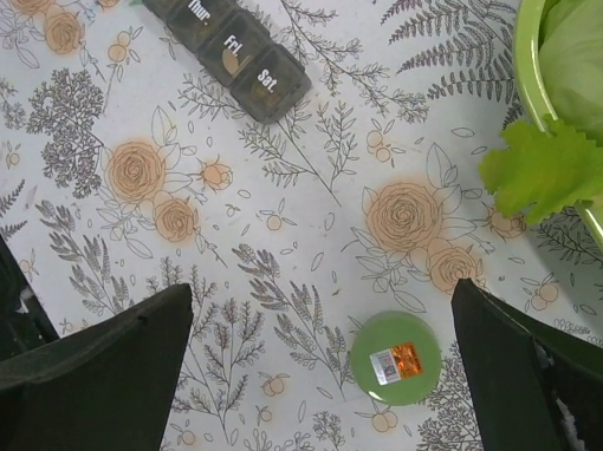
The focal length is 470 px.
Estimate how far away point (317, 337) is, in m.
0.277
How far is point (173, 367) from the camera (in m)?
0.131
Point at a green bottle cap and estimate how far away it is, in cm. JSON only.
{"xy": [395, 354], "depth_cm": 25.2}
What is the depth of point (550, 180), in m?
0.174
